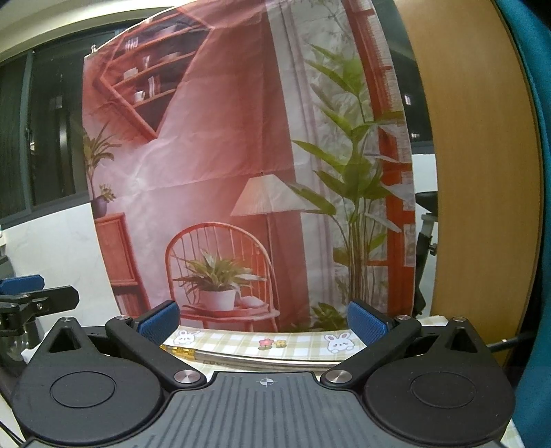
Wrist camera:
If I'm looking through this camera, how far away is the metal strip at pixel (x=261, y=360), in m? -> That's 0.565 metres.
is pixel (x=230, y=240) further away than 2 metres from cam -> No
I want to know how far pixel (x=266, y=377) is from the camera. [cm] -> About 5.8 centimetres.
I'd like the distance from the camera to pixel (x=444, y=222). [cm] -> Around 57.2 centimetres.
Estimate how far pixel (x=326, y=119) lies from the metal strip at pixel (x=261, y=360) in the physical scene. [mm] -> I'd say 701 millimetres.
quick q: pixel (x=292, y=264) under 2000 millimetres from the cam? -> Yes
